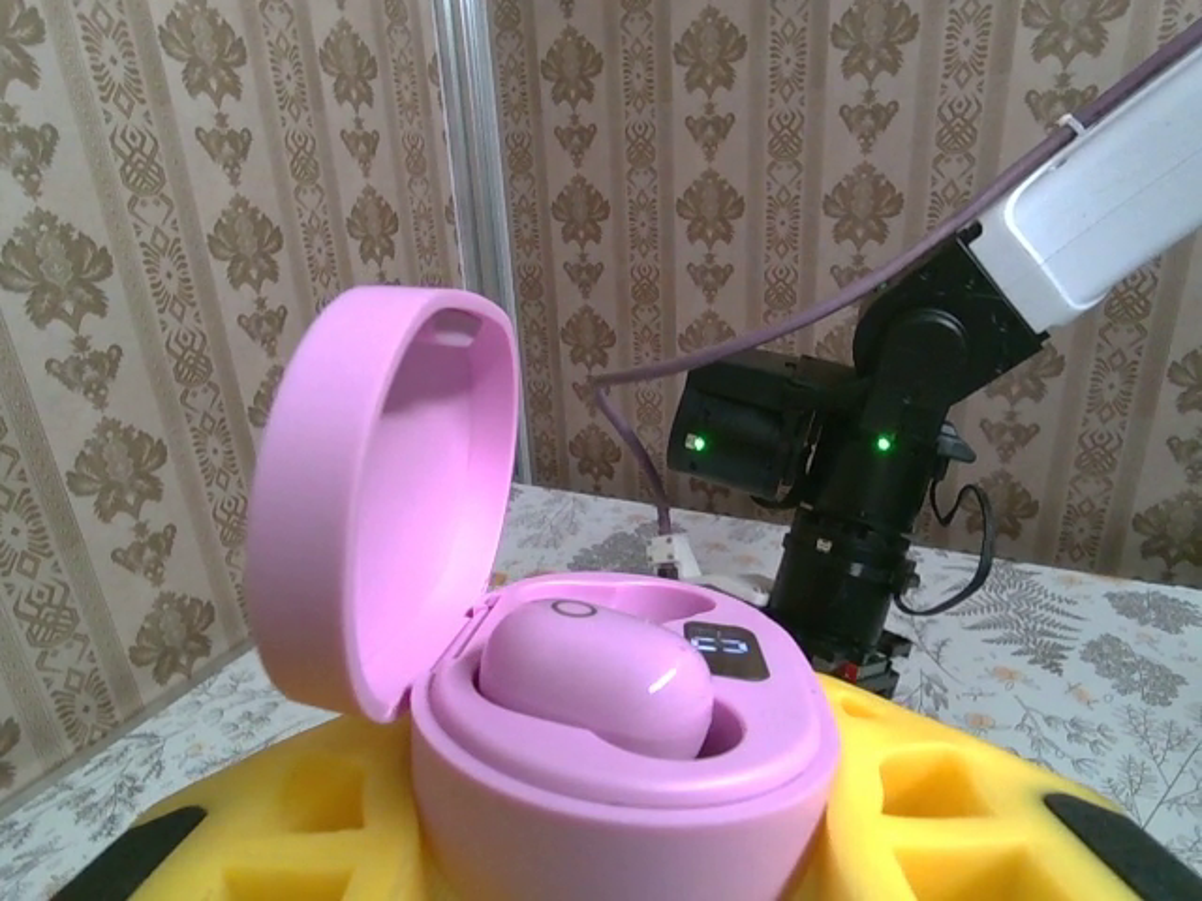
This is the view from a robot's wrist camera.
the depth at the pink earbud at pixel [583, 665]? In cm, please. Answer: 6.0 cm.
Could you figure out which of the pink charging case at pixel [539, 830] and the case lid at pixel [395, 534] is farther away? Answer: The case lid.
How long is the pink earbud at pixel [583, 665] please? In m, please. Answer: 0.020 m.
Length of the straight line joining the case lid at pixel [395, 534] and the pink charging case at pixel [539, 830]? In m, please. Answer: 0.042 m.
